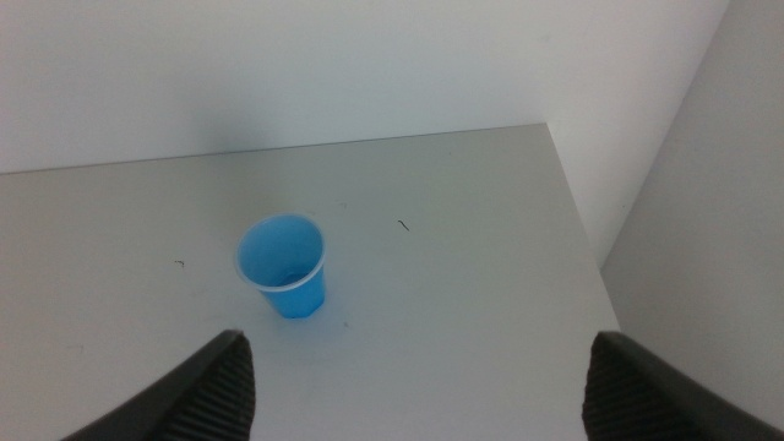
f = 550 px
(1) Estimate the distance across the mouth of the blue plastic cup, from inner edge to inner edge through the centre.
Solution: approximately 6.0cm
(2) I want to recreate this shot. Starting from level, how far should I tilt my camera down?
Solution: approximately 54 degrees
